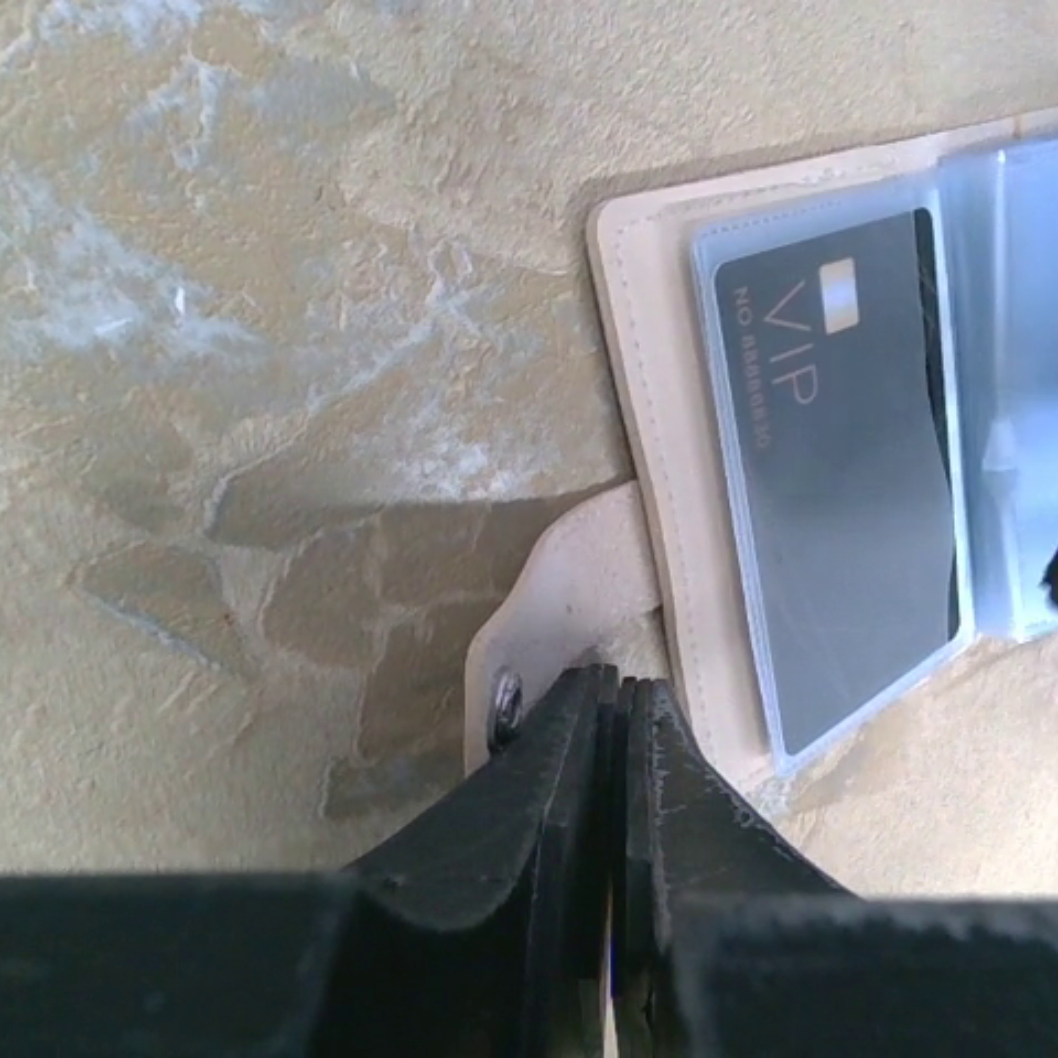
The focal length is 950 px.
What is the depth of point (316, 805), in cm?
13.0
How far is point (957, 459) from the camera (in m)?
0.18
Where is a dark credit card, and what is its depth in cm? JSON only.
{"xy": [827, 298], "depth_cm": 15.8}
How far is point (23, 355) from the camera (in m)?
0.10
